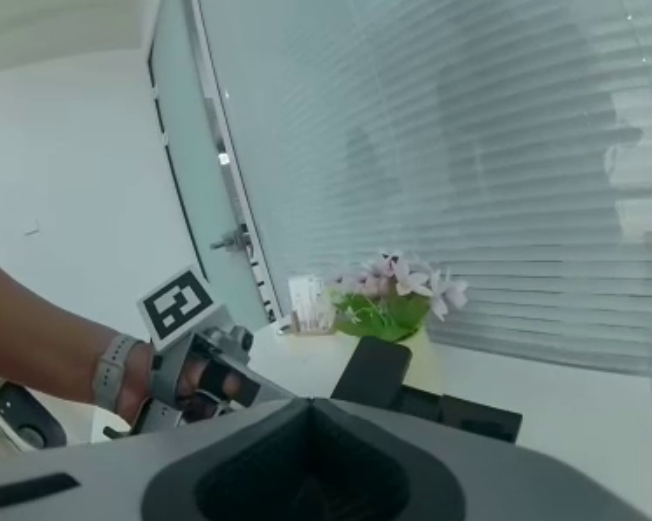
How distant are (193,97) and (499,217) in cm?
110.4

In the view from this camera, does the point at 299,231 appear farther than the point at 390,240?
Yes

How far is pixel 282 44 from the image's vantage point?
50.0 centimetres

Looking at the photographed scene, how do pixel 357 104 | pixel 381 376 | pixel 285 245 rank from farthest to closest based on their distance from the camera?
pixel 285 245 → pixel 357 104 → pixel 381 376

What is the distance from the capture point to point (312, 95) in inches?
19.61

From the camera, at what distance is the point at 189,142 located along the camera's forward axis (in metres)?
1.053

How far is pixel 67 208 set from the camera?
3.642ft

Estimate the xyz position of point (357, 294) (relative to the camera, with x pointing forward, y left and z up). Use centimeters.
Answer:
(38.8, -4.7, -5.0)

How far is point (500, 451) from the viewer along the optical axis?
56mm

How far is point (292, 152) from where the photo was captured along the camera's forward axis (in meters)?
0.602

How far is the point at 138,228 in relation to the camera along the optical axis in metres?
1.367

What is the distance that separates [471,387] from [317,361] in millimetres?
285

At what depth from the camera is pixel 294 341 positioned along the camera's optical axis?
604 millimetres

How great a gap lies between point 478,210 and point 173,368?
41.4cm

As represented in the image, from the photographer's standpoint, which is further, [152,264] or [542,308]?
[152,264]

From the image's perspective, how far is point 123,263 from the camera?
1.314m

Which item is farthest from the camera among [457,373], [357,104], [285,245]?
[285,245]

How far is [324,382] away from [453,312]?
257 mm

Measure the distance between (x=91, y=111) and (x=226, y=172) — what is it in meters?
1.301

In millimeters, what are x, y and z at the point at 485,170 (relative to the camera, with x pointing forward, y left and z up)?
(332, -223, 125)

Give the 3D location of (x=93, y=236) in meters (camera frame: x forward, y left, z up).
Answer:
(1.209, 1.338, 0.141)

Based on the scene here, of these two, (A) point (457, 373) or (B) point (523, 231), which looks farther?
(A) point (457, 373)

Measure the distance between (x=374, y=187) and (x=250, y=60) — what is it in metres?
0.507
